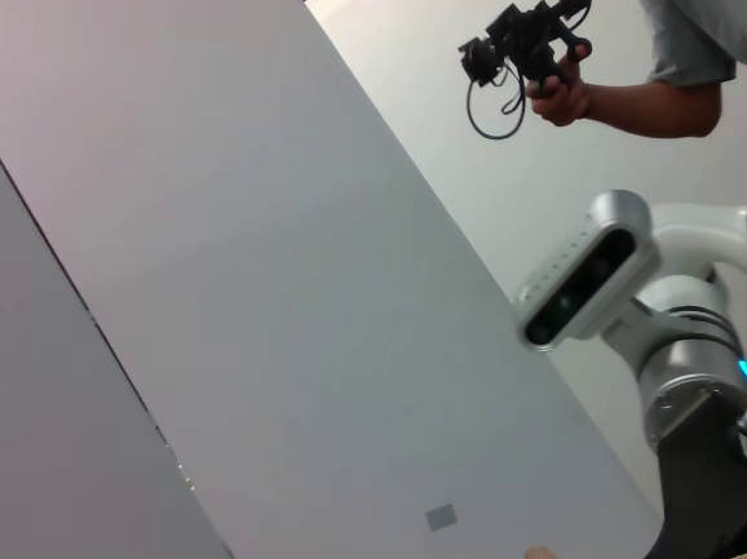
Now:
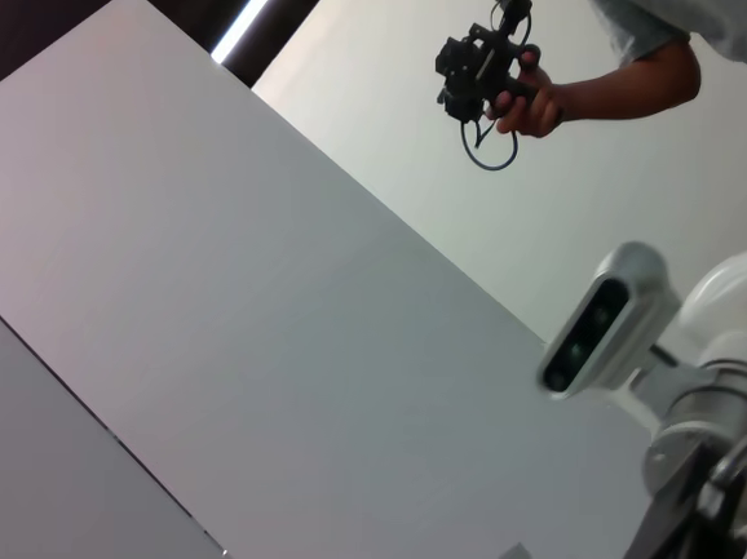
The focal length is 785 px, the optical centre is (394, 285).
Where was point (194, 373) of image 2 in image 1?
[176, 261]
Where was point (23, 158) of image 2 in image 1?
[59, 3]
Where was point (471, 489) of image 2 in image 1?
[416, 443]
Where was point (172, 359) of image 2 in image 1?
[158, 242]
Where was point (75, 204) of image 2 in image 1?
[100, 63]
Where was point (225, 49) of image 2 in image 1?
out of view
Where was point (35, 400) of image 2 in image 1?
[13, 245]
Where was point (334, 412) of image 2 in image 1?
[303, 335]
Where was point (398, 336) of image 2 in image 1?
[385, 279]
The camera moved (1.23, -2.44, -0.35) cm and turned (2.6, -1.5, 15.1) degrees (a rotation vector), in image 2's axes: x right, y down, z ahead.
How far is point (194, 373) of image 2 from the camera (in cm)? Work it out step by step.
Match in image 1: (176, 261)
Lens distortion: small
With the camera's turn undone = (176, 261) rotated by (-2.6, 1.5, -15.1) degrees = (203, 351)
Shift in y = 351 − 373 = -22 px
Pixels from centre = 351 − 285 = 66 px
Depth = (focal length × move down − pixels from centre × move ahead) / shift = (785 × (-2.44) − 66 × (-0.35)) / (-22) = (-1915.4 − (-23.1)) / (-22) = -1892.3 / (-22) = 86.0 cm
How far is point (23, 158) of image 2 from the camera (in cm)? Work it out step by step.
Match in image 1: (59, 3)
Lens distortion: small
With the camera's turn undone = (59, 3) rotated by (-2.6, 1.5, -15.1) degrees = (31, 137)
Shift in y = 137 − 158 = -21 px
Pixels from centre = 137 − 285 = -148 px
Depth = (focal length × move down − pixels from centre × move ahead) / shift = (785 × (-2.44) − (-148) × (-0.35)) / (-21) = (-1915.4 − 51.8) / (-21) = -1967.2 / (-21) = 93.7 cm
